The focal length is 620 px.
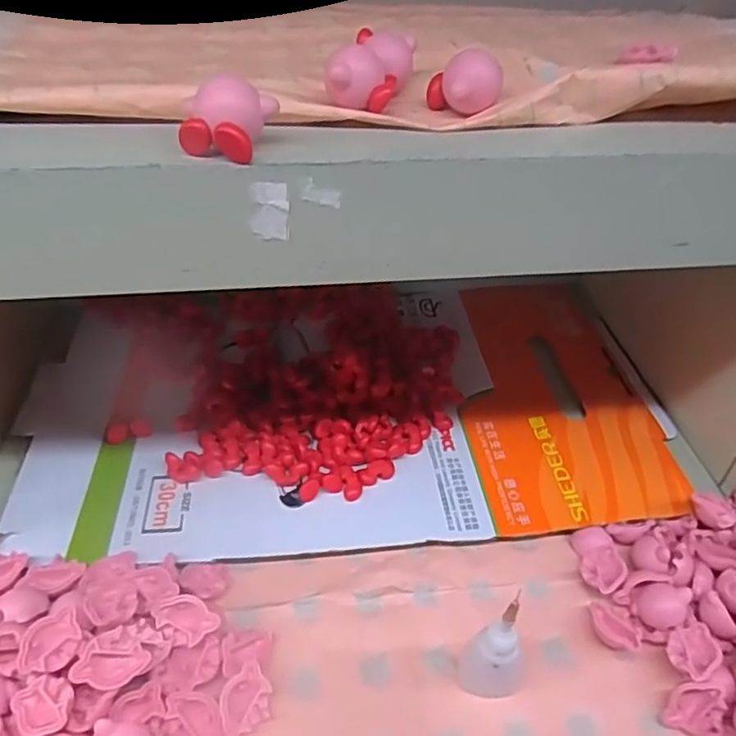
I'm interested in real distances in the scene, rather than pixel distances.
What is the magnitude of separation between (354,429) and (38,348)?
11.76 inches

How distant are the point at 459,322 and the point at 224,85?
39.6 cm

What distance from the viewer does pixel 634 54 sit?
329 millimetres

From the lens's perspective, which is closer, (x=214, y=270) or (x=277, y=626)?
(x=214, y=270)

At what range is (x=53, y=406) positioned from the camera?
50.1cm

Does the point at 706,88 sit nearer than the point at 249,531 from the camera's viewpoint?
Yes

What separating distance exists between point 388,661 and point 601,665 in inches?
5.16

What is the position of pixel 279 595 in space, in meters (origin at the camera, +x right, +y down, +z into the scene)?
(-0.058, 0.148, 0.402)

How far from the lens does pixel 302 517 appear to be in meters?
0.436

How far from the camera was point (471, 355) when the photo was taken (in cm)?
57.1

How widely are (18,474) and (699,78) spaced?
485mm

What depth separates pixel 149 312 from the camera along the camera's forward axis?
587mm

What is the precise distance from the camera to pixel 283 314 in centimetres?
60.8

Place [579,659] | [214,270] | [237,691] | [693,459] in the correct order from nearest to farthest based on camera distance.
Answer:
[214,270] → [237,691] → [579,659] → [693,459]

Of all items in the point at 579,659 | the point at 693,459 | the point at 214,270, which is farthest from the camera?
the point at 693,459

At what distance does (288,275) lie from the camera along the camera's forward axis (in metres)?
0.288

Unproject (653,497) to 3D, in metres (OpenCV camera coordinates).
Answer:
(0.209, 0.094, 0.452)

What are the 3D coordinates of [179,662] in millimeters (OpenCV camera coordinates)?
(-109, 171, 358)

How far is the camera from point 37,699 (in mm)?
324

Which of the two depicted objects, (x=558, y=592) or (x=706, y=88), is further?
(x=558, y=592)

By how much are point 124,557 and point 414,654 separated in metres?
0.195

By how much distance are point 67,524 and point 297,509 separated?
155 mm

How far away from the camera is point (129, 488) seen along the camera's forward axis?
0.449 metres
